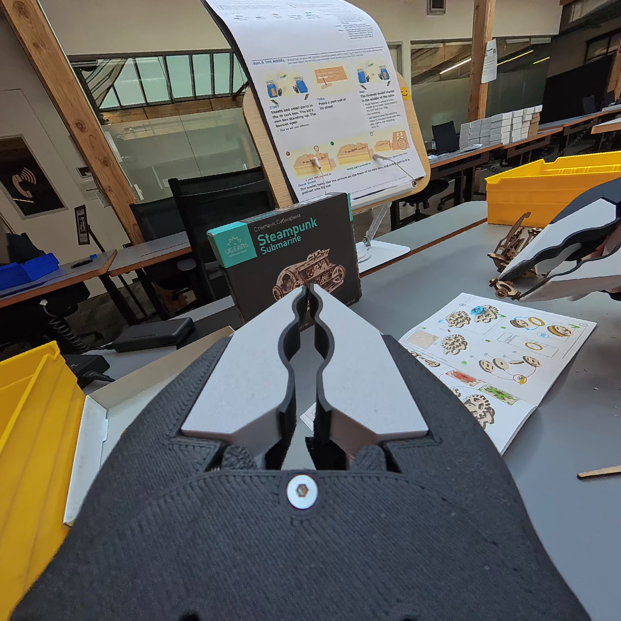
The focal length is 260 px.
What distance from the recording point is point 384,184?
0.490 metres

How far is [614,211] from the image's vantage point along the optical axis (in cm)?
21.5

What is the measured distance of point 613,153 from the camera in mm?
544

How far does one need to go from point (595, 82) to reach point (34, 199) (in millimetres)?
9058

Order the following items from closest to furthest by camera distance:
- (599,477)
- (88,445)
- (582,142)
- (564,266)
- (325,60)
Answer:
(599,477)
(88,445)
(564,266)
(325,60)
(582,142)

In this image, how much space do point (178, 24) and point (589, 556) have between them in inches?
183.24

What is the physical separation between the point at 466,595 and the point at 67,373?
1.286 feet

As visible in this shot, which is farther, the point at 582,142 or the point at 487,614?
the point at 582,142

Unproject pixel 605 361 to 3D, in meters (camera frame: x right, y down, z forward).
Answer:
(0.275, 0.048, 0.242)

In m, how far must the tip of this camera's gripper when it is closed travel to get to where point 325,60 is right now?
0.505

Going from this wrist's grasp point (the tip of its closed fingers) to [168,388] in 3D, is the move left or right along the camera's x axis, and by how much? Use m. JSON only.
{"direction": "left", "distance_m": 0.041}

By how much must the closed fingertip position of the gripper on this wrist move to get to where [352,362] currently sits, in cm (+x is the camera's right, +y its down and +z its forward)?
(1.4, 3.1, -6.8)

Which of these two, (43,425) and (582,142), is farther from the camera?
(582,142)

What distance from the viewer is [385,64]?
483mm

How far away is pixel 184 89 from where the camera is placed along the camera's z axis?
3407 mm

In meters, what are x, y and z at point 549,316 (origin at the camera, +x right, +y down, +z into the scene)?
(0.283, 0.007, 0.310)

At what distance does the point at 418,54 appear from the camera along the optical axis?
4.516 metres

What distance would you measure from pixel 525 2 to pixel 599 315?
8.007m

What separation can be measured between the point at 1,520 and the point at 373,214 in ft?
16.313

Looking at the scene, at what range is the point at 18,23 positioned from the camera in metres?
1.621

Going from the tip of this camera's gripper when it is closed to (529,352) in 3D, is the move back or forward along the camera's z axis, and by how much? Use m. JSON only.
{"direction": "forward", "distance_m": 0.116}

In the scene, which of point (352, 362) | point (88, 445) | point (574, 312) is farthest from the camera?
point (574, 312)

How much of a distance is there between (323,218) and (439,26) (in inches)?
263.77

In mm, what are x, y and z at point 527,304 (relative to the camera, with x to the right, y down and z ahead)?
(282, -8, 339)

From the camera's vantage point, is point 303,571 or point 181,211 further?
point 181,211

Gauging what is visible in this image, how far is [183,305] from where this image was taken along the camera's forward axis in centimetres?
228.7

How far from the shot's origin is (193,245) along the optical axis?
1222 mm
